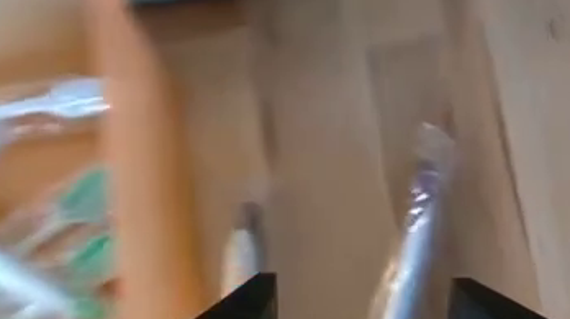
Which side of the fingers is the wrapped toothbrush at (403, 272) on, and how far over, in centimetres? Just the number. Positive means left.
-2.1

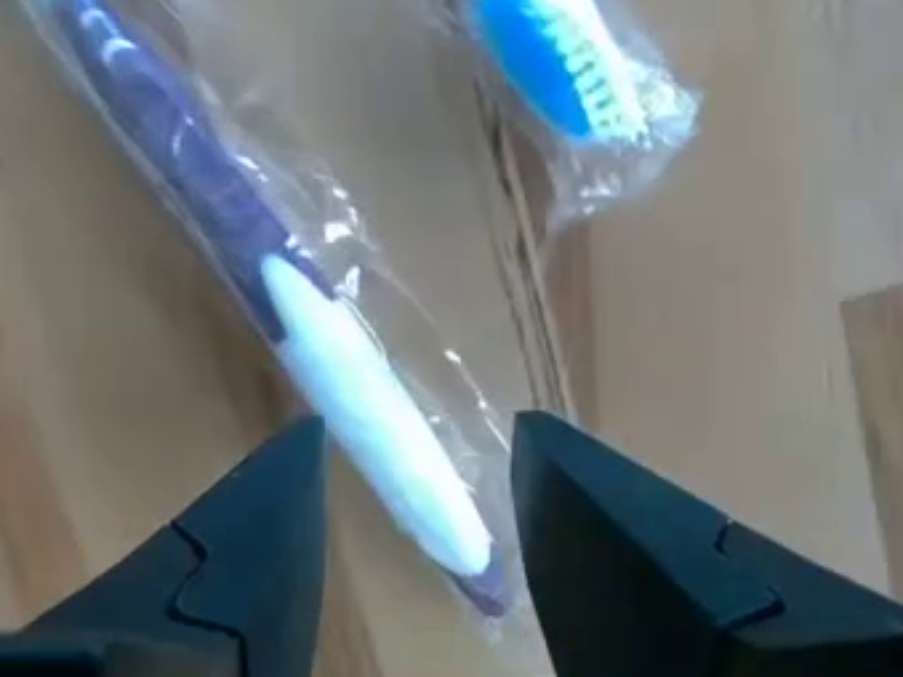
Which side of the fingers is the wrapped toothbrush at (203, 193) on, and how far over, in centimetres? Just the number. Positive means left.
3.3

